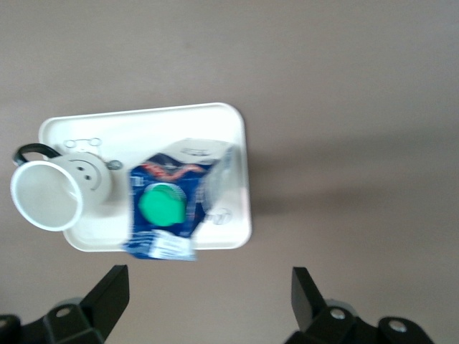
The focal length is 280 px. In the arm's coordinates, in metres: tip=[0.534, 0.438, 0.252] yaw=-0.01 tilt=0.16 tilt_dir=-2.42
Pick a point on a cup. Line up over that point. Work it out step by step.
Cup: at (56, 189)
Going straight down, the gripper lands at: (242, 175)
Offset right in the image ≈ -0.276 m
Offset up in the image ≈ -0.017 m
Image right, in the arm's axes = (cos(yaw), sin(yaw)) = (cos(-0.01), sin(-0.01)) = (1.000, -0.010)
Image up, in the arm's axes = (-sin(yaw), cos(yaw)) = (0.010, 1.000)
Move = offset right × image right + offset up × image up = -0.276 × (1.000, -0.010) + (-0.017) × (0.010, 1.000) = (-0.276, -0.014) m
Target = tip + move = (0.534, 0.438) + (-0.276, -0.014) = (0.258, 0.424) m
Length of the move = √((-0.276)² + (-0.014)²) = 0.276 m
Lined up to begin with (within 0.02 m)? 0.276 ≥ 0.02, so no
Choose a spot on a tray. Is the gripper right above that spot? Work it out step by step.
Tray: at (125, 137)
Going straight down, the gripper lands at: (242, 175)
Offset right in the image ≈ -0.176 m
Offset up in the image ≈ 0.056 m
Image right, in the arm's axes = (cos(yaw), sin(yaw)) = (cos(-0.01), sin(-0.01)) = (1.000, -0.010)
Image up, in the arm's axes = (-sin(yaw), cos(yaw)) = (0.010, 1.000)
Move = offset right × image right + offset up × image up = -0.176 × (1.000, -0.010) + 0.056 × (0.010, 1.000) = (-0.175, 0.058) m
Target = tip + move = (0.534, 0.438) + (-0.175, 0.058) = (0.359, 0.496) m
Length of the move = √((-0.175)² + 0.058²) = 0.184 m
Lined up (within 0.02 m)? 0.184 ≥ 0.02, so no
